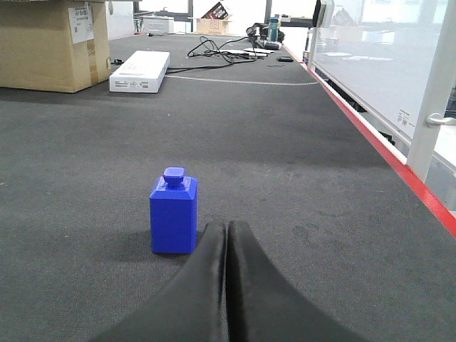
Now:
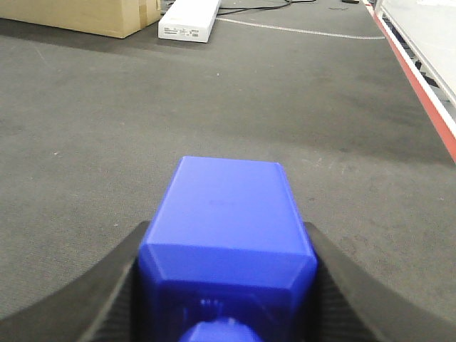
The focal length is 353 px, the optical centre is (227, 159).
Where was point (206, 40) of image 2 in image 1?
[156, 90]
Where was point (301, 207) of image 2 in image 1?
[254, 207]
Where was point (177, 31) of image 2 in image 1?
[127, 84]
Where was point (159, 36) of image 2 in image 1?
[111, 90]
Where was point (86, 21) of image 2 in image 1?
[36, 79]
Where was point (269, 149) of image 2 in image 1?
[221, 166]
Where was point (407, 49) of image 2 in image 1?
[338, 90]
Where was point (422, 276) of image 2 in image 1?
[371, 249]
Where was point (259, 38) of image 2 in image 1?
[206, 88]
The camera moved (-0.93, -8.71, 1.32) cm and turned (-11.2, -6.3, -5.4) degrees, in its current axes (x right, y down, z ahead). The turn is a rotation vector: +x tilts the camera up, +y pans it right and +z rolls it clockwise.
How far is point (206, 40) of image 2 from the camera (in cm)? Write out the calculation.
In image 1: (156, 90)
Lens distortion: small
Without the rotation = (156, 90) rotated by (11.2, 6.3, 5.4) degrees = (203, 11)
Disparity in y = 11 - 40 = -29 px
Pixels from centre = 11 - 159 = -148 px
Depth = (focal length * move down - pixels from centre * move ahead) / disparity = (353 * (-8.71) - (-148) * 1.32) / (-29) = (-3074.63 - (-195.36)) / (-29) = -2879.27 / (-29) = 99.3 cm
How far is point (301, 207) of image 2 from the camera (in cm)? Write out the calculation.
In image 1: (254, 207)
Lens distortion: small
Without the rotation = (254, 207) rotated by (11.2, 6.3, 5.4) degrees = (292, 142)
Disparity in y = 142 - 207 = -65 px
Pixels from centre = 142 - 159 = -17 px
Depth = (focal length * move down - pixels from centre * move ahead) / disparity = (353 * (-8.71) - (-17) * 1.32) / (-65) = (-3074.63 - (-22.44)) / (-65) = -3052.19 / (-65) = 47.0 cm
